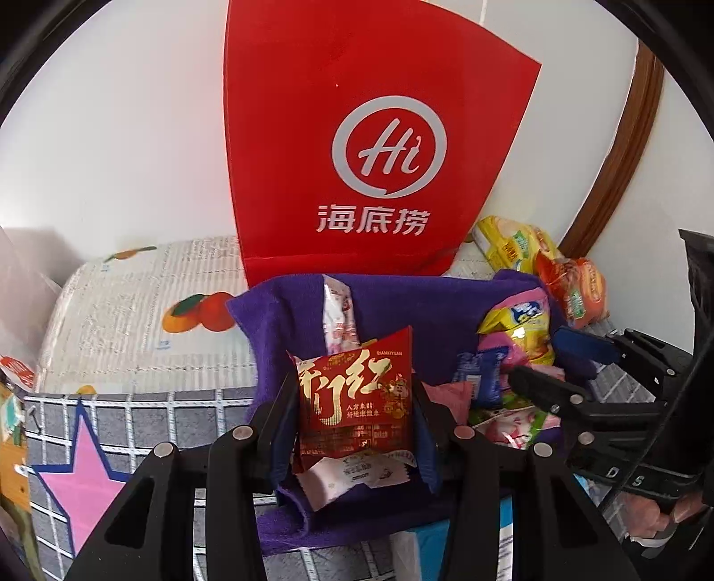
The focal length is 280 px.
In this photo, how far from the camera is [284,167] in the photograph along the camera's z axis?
16.5 cm

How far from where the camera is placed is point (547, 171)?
0.349 meters

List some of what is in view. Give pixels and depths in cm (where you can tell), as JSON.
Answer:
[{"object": "white wall", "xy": [133, 134]}, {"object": "purple cloth bin", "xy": [402, 304], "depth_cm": 26.3}, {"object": "red snack packet", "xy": [357, 404], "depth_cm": 9.2}]

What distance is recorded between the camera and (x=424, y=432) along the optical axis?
0.079m

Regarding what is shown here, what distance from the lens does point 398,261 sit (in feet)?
0.872

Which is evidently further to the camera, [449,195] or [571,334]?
[449,195]

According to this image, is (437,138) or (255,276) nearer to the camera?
(437,138)

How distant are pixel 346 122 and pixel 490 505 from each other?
196 millimetres

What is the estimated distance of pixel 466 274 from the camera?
34.5cm

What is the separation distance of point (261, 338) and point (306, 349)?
0.133 ft

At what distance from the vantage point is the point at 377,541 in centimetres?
14.4

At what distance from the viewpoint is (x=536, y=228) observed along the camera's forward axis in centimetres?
36.8

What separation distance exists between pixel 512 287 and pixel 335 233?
217 millimetres

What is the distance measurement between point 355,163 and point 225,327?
0.594 ft

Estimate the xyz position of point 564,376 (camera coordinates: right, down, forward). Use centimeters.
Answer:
(23.4, 7.3, 22.9)

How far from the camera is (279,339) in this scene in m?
0.203

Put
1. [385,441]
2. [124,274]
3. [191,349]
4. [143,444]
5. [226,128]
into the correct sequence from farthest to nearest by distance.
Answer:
[124,274]
[191,349]
[143,444]
[226,128]
[385,441]

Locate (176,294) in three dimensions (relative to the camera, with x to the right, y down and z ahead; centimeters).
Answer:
(-18.7, -1.8, 25.0)
